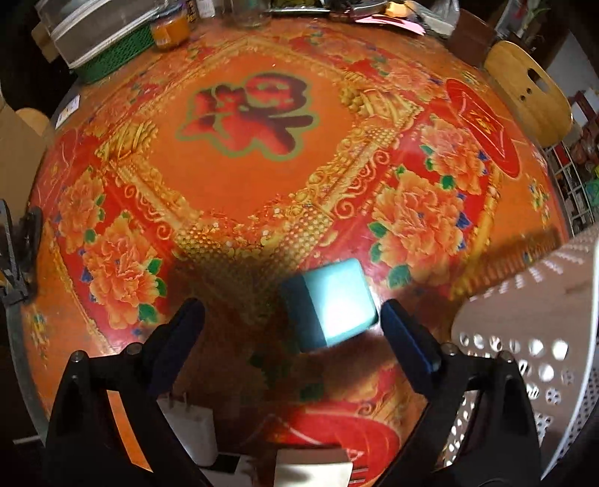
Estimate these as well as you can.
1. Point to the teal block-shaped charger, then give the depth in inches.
(333,304), 4.6 in
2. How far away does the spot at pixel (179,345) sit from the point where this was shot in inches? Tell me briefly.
Approximately 3.2 in.
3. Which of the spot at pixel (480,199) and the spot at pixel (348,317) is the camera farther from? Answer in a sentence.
The spot at pixel (480,199) is deeper.
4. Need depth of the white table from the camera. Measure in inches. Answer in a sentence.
I can't spot any white table.
